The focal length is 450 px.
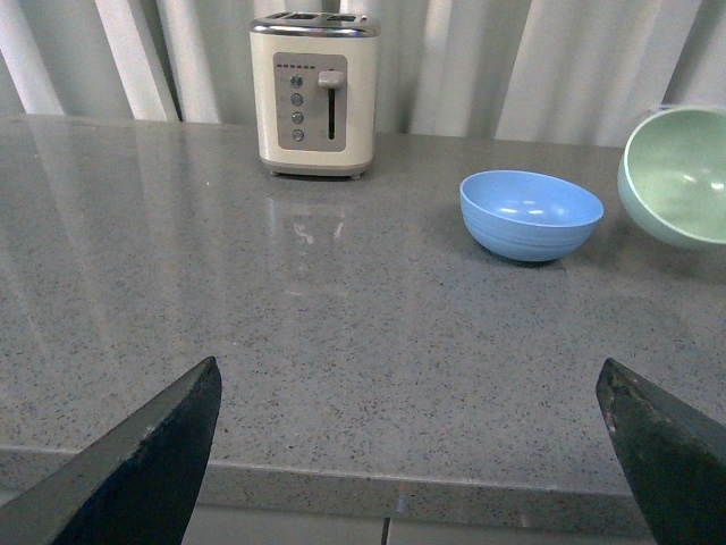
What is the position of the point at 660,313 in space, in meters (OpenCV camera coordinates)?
(0.248, 0.029, 0.373)

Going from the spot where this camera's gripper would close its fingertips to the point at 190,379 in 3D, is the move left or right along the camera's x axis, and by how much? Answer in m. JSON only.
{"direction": "left", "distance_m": 0.043}

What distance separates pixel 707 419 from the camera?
79mm

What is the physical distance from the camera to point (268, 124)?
1.797ft

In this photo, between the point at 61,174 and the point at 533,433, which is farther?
the point at 61,174

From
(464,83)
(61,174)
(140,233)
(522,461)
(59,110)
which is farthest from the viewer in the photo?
(59,110)

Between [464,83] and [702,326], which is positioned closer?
[702,326]

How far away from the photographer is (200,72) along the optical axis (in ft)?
2.511

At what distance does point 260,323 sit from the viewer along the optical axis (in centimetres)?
34.3

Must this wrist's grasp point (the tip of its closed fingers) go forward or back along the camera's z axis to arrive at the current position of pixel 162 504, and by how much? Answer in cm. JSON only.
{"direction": "back", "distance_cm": 2.5}

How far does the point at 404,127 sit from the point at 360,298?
536mm

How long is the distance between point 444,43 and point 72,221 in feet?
1.905

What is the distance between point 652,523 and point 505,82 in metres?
0.794

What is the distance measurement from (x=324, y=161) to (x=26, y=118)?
652 millimetres

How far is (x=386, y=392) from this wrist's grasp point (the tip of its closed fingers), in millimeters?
192

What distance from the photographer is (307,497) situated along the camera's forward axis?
246 mm

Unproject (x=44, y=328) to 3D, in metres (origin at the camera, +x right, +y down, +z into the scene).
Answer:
(-0.233, 0.036, 0.328)

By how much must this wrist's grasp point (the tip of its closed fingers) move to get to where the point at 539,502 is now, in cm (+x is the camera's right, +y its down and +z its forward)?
(8.4, 9.6, 13.5)

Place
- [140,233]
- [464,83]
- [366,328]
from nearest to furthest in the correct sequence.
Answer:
[366,328], [140,233], [464,83]

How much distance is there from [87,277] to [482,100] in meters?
0.672

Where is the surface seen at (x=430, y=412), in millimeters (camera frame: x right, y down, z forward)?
(41, 81, 274)

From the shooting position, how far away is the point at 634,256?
457 millimetres

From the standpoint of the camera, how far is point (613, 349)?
332 mm

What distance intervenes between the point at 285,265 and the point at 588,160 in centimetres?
57.4

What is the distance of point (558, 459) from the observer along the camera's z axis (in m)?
0.249

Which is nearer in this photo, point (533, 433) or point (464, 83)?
point (533, 433)

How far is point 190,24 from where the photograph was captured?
28.51 inches
